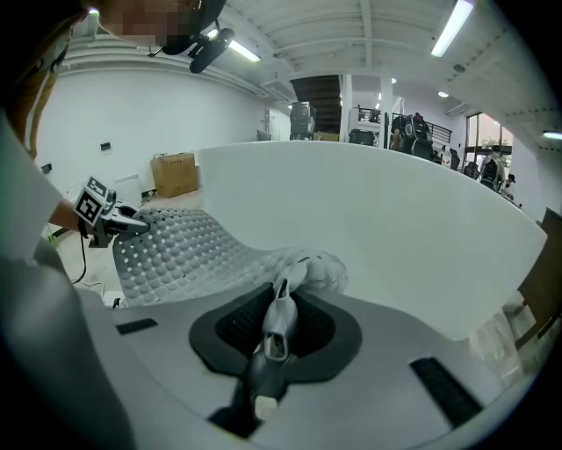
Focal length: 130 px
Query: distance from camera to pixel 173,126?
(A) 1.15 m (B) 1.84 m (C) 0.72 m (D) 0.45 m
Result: B
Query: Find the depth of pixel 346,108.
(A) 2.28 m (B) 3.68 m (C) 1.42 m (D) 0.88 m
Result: A
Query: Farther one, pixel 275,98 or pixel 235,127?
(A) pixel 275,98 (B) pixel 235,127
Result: A
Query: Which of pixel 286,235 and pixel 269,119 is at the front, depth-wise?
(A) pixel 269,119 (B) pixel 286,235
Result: B
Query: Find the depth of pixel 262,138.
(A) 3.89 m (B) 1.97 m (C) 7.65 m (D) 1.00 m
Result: A
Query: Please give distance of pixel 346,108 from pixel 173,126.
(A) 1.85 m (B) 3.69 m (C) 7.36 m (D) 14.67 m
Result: B
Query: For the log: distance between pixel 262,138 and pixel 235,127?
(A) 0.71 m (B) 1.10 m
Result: B
